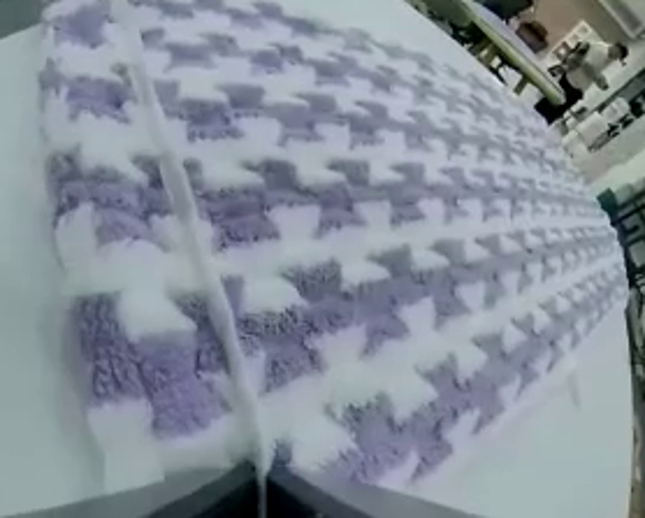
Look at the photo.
Operator: Compute the depth difference, the spot at pixel column 404, row 389 minus the spot at pixel column 70, row 428.
Options: 4.4 inches | 1.5 inches | 3.1 inches | 2.1 inches
Robot: 2.1 inches
Operator: Work out how far the towel at pixel column 330, row 219 is from the camera's viewpoint.
Options: 40.8 inches | 11.9 inches | 22.1 inches | 6.4 inches
Robot: 6.4 inches
Operator: If I'm looking through this camera, how far away is the spot at pixel column 207, row 80?
Options: 6.7 inches | 10.5 inches
Robot: 6.7 inches
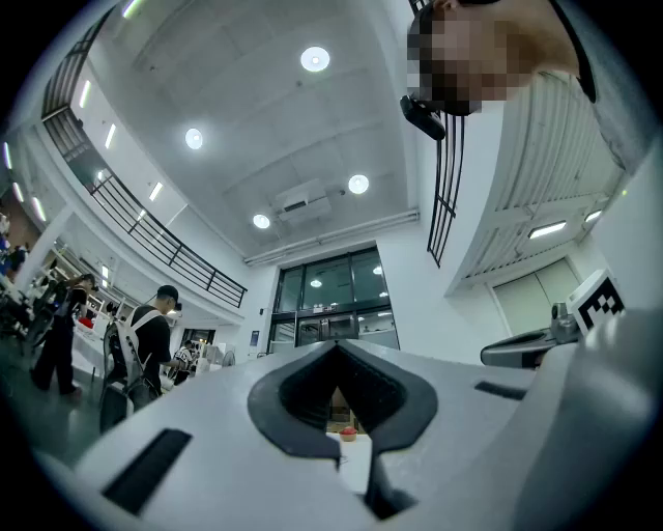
Operator: Work out how far the spot at pixel column 294, row 187 is from the camera's viewpoint.
Options: 80.7 inches | 260.4 inches | 145.0 inches | 44.9 inches
Robot: 145.0 inches
Operator: If I'm looking through this camera, how far away is the spot at pixel column 404, row 246?
Options: 86.8 inches | 153.4 inches
Robot: 153.4 inches
